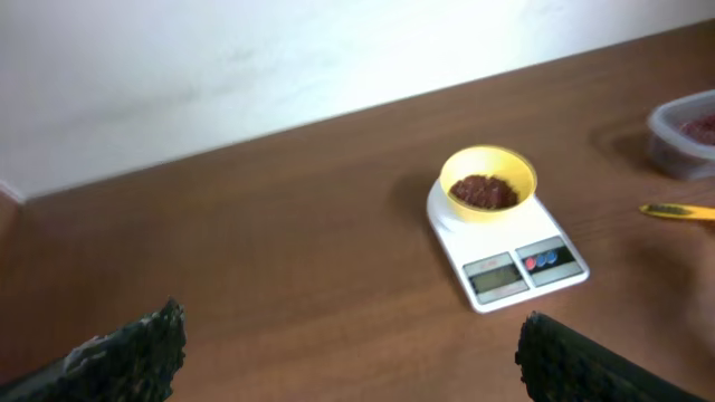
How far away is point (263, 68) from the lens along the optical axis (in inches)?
25.66

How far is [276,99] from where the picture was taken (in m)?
0.702

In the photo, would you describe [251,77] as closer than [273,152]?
Yes

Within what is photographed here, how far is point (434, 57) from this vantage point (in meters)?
0.720

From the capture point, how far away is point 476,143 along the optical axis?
0.651 m

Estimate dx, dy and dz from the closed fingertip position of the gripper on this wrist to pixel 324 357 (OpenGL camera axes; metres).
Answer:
(-0.040, -0.156, -0.344)

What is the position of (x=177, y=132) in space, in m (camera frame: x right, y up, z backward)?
(-0.351, 0.134, -0.699)

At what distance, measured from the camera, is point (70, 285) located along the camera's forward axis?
22.10 inches

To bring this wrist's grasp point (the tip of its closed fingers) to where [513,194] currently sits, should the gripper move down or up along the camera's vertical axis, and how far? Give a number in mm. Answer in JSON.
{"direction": "up", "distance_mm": 43}

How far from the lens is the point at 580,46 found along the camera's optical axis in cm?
78.5

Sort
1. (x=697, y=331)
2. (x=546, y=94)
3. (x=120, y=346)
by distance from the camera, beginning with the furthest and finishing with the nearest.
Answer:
(x=546, y=94) > (x=697, y=331) > (x=120, y=346)

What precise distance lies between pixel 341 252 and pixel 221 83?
38.3 cm

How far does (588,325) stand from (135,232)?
68.6cm

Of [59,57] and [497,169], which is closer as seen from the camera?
[497,169]

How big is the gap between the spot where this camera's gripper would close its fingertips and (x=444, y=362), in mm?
372

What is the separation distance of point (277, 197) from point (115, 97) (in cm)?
33.0

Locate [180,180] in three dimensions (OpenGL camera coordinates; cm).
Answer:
(-34.0, 4.1, -69.1)

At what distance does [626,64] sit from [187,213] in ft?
3.011

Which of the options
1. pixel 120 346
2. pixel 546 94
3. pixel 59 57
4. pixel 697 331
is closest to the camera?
pixel 120 346

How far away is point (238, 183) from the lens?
662 mm

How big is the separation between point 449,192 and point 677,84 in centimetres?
54.7

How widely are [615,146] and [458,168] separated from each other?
0.296 metres

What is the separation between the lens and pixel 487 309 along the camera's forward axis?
17.28 inches

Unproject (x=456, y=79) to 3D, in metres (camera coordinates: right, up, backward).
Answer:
(0.208, 0.259, -0.769)

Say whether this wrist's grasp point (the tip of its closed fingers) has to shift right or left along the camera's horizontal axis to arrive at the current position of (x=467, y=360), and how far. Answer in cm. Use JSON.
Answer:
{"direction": "right", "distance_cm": 12.7}

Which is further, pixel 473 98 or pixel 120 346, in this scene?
pixel 473 98

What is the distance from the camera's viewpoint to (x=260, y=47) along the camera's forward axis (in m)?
0.626
